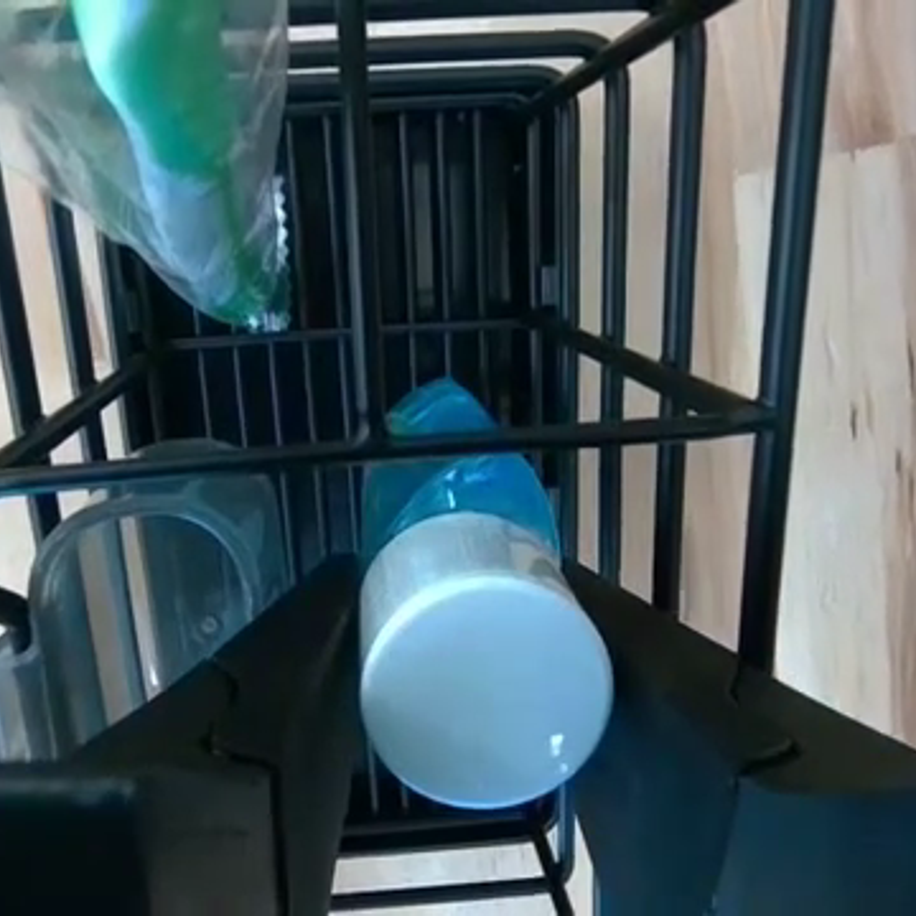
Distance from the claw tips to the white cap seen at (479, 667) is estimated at 3.4 centimetres.
